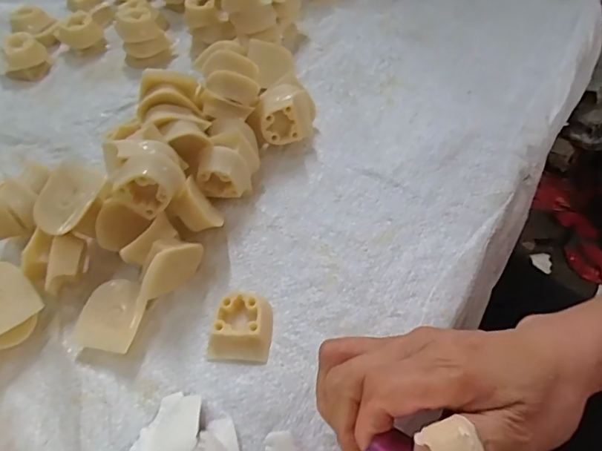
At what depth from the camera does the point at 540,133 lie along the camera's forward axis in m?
0.40

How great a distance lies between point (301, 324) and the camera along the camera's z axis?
12.07 inches

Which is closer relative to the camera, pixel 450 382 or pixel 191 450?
pixel 450 382

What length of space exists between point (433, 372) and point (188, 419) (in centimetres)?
14.8

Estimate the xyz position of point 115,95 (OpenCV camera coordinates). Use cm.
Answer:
(-17.5, -12.3, 44.9)

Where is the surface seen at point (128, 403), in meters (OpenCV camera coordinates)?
(-0.102, 0.105, 0.282)

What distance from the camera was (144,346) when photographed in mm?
301

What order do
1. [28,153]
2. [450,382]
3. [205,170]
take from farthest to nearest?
[28,153], [205,170], [450,382]

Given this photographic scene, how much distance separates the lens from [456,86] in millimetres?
434

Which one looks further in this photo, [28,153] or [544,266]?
[544,266]

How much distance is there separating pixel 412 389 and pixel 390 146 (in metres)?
0.24

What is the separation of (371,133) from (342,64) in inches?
3.73

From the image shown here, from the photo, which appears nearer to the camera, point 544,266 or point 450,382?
point 450,382

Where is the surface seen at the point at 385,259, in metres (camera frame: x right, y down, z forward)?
(0.059, 0.024, 0.332)

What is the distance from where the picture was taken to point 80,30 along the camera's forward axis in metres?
0.48

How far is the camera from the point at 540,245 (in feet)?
3.84

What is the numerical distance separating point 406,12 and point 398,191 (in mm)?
237

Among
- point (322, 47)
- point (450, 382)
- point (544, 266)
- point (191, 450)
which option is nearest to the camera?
point (450, 382)

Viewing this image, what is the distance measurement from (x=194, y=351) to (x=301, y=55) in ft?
1.01

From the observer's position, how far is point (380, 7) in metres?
0.51

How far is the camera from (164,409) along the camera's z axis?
27.8cm

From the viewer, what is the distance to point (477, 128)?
1.304ft

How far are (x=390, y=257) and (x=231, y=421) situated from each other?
0.15 meters
